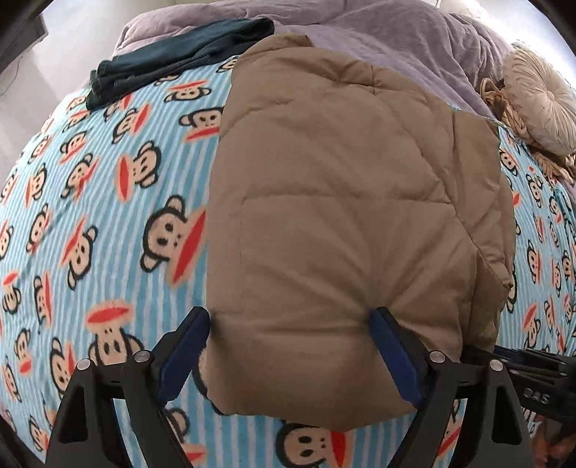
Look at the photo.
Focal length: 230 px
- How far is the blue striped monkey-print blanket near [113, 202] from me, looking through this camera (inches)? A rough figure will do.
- 8 inches.
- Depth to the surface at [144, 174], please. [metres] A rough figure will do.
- 0.22 metres.
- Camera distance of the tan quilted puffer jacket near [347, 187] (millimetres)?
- 111 millimetres.
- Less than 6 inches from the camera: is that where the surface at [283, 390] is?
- Yes.
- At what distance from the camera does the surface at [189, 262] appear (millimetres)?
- 192 millimetres.
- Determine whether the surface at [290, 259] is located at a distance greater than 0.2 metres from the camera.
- No.
